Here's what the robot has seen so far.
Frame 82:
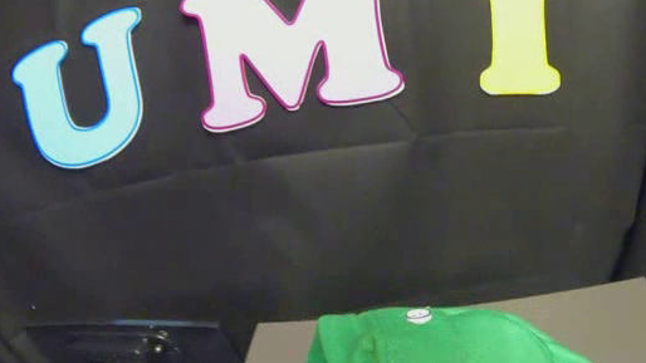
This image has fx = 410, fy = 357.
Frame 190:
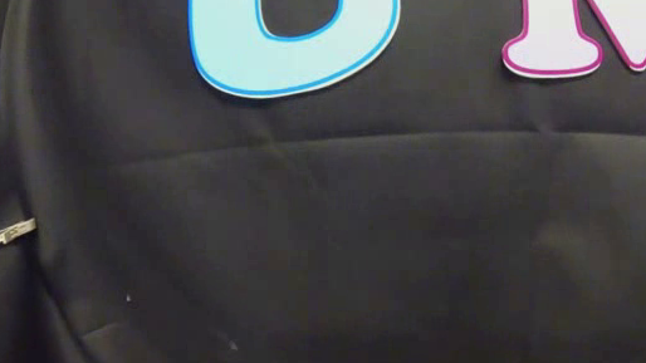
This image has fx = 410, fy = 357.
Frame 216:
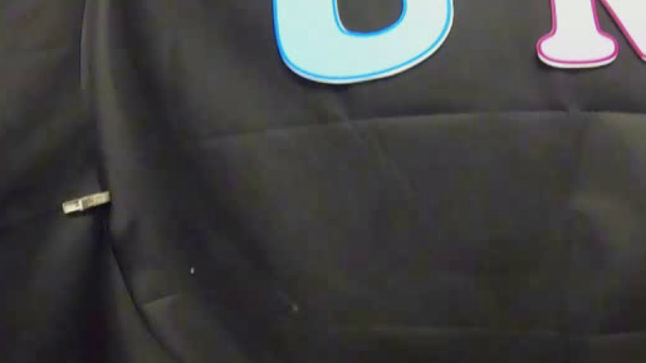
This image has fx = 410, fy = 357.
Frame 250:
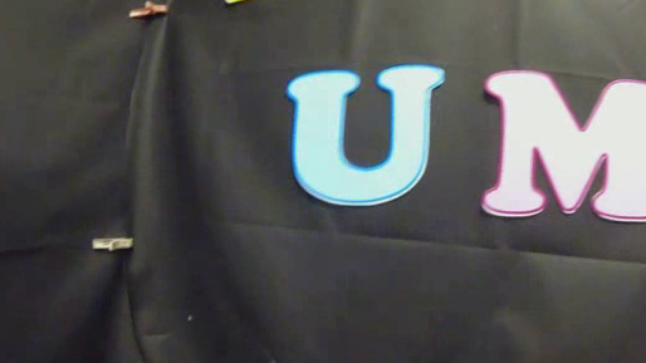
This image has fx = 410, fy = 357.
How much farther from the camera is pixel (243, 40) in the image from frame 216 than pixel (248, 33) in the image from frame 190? 121 millimeters
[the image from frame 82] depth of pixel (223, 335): around 395 millimeters
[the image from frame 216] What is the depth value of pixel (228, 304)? around 745 millimeters
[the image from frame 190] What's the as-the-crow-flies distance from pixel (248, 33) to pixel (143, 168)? around 284 millimeters
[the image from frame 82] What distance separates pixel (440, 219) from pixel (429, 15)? around 449 millimeters
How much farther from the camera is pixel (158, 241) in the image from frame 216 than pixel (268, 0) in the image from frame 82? 145 millimeters
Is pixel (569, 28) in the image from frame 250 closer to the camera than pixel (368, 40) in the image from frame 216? nope
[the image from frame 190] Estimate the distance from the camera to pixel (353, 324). around 554 millimeters
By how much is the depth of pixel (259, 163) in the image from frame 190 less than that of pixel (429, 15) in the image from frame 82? 112 millimeters
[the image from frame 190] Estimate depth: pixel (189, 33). around 542 millimeters
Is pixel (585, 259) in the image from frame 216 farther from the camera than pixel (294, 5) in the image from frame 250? nope
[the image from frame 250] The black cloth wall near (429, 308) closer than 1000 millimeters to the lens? yep
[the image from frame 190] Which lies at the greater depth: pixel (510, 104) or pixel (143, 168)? pixel (143, 168)
